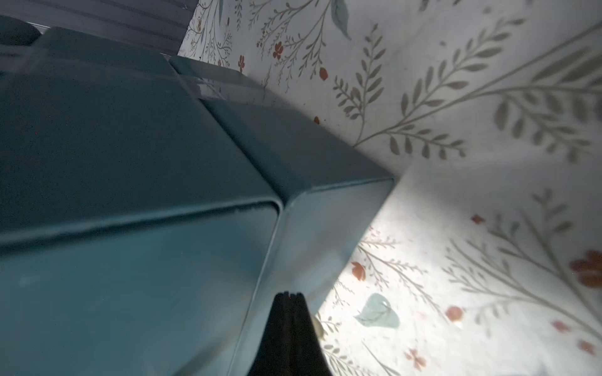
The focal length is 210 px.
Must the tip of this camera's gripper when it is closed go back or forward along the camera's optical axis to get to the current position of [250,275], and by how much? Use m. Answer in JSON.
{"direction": "back", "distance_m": 0.019}

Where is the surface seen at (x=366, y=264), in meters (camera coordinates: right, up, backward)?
(0.048, -0.049, -0.136)

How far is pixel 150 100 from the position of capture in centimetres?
9.0

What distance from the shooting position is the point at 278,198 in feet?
0.212

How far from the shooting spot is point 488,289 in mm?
89

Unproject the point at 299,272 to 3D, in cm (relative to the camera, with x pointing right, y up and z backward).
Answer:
(0.4, -4.0, -10.4)

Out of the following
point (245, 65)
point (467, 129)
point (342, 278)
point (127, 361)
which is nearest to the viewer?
point (127, 361)

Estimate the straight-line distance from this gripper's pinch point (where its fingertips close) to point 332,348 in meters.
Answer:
0.106

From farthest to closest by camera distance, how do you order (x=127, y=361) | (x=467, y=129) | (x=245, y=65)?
(x=245, y=65)
(x=467, y=129)
(x=127, y=361)

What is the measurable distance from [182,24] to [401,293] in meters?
0.533

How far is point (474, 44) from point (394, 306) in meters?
0.126

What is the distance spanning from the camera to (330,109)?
0.485ft

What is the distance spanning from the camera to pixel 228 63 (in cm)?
27.2

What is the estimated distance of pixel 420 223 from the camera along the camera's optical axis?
0.355 ft

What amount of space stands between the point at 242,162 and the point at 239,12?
0.241m

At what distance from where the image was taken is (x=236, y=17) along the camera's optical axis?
0.792 feet

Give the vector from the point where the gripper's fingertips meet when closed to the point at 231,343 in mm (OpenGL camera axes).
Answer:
(-30, -21, -6)

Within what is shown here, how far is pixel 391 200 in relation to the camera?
4.70 inches

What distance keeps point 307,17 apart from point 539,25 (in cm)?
12.9

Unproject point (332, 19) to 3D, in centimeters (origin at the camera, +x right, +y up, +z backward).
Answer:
(2.7, 10.1, -13.9)

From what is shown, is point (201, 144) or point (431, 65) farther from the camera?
point (431, 65)

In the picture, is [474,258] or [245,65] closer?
[474,258]

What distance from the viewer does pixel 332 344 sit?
0.550 feet

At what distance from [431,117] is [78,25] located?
1.973 ft

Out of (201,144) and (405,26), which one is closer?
(201,144)

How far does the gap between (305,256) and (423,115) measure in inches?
3.35

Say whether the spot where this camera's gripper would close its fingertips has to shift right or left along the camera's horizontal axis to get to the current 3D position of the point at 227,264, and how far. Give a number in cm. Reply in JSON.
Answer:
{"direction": "left", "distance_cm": 2.1}
